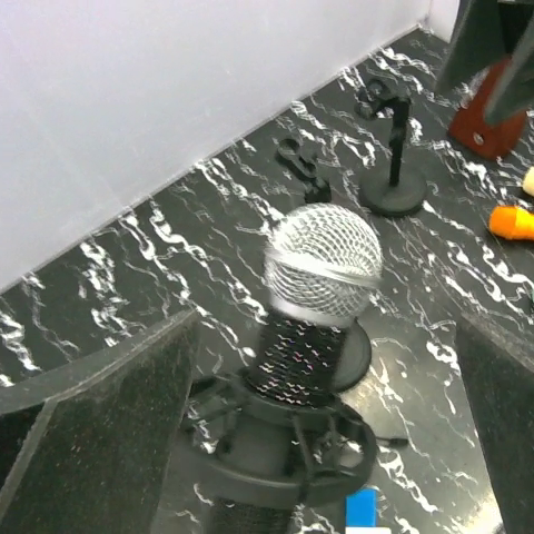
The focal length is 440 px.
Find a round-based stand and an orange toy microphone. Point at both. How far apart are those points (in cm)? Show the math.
Round-based stand: at (401, 200), depth ≈ 71.2 cm
Orange toy microphone: at (512, 223), depth ≈ 65.5 cm
Difference in the image plane ≈ 16.5 cm
Depth difference = 71.2 - 65.5 = 5.7 cm
Total distance = √(difference in the image plane² + depth difference²) = √(16.5² + 5.7²) = 17.5 cm
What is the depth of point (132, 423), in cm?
10.2
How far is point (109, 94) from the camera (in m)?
0.594
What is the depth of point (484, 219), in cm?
71.2
